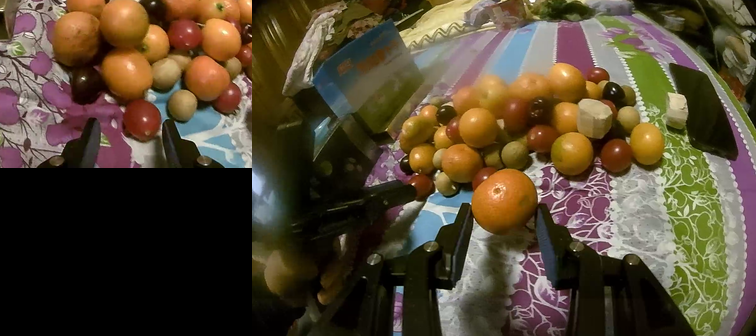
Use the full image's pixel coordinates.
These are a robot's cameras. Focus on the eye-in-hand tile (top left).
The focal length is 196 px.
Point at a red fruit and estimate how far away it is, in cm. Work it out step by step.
Pixel: (141, 120)
Opposite edges: (136, 139), (147, 101)
Span in the image = sqrt((147 - 136)**2 + (139 - 101)**2) = 40 px
Actual span ~ 2.7 cm
Distance = focal length * actual span / span in the image = 196 * 2.7 / 40 = 13.2 cm
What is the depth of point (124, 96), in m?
0.134
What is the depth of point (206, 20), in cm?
17.1
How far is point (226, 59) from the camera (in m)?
0.157
